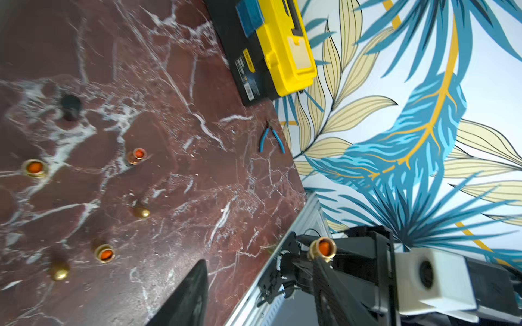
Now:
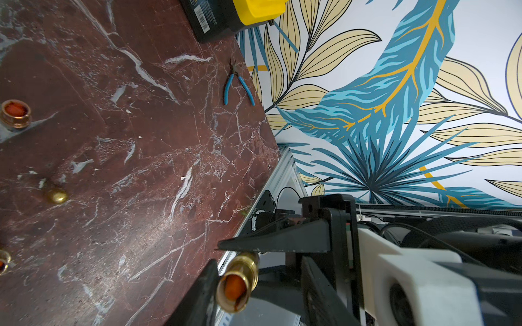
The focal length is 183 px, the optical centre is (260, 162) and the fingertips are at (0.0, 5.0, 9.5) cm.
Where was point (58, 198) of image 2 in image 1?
[145, 214]
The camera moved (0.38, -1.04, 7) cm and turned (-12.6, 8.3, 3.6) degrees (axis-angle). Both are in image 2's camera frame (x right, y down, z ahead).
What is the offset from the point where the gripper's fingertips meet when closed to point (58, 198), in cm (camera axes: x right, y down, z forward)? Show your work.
In image 1: (145, 214)
Lens distortion: small
Corrected for the turn = (145, 214) rotated by (12.6, -8.3, -3.6) degrees = (113, 184)
Shift in x = 113 - 58 = 55 px
Pixels from centre = 113 - 260 = -147 px
Depth = (focal length * move right - pixels from centre * move ahead) / shift = (183 * 0.38 - (-147) * 7) / 55 = (69.54 - (-1029)) / 55 = 1098.54 / 55 = 20.0 cm
Right of the camera ~ -22.2 cm
Down from the camera ~ 3.8 cm
From the fingertips = (right, down, depth) - fingertips = (-22.2, 3.8, 20.0) - (0.0, 5.0, 9.5) = (-22.2, -1.2, 10.5) cm
Between the fingers? no
